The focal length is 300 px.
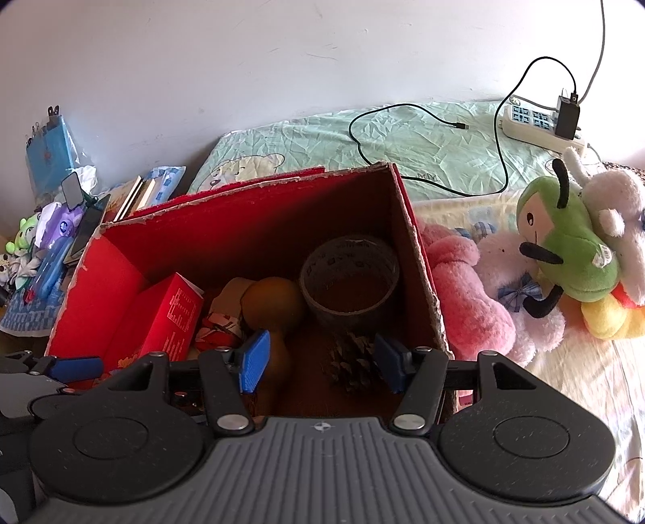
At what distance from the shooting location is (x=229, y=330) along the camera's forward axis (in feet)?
0.787

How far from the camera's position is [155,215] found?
8.97 inches

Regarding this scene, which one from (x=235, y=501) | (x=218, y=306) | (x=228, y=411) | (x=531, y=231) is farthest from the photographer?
(x=218, y=306)

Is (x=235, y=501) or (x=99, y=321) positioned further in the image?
(x=99, y=321)

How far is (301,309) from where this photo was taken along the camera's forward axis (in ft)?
0.797

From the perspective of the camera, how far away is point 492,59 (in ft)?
1.406

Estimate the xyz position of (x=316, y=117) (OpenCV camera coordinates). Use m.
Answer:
(-0.013, -0.274, 0.532)

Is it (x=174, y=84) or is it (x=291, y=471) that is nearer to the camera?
(x=291, y=471)

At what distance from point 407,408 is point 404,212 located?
0.411 ft

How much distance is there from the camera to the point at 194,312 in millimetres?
261

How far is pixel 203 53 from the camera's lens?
0.434 meters

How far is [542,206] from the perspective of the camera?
0.192 m

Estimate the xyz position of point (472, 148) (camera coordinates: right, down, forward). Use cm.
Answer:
(23.5, -17.3, 40.4)

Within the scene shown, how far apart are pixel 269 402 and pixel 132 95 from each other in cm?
64.5

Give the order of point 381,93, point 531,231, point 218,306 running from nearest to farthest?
point 531,231 → point 218,306 → point 381,93

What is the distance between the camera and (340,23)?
40.8 cm

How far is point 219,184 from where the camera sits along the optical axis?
44.9 centimetres

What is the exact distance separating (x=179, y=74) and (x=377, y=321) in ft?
1.898

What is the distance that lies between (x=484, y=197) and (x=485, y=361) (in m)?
0.319

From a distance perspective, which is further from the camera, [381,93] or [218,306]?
[381,93]

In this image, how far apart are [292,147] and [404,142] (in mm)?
184

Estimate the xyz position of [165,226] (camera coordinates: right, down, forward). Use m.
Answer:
(-0.138, -0.028, 0.237)

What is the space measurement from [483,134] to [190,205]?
0.465 metres
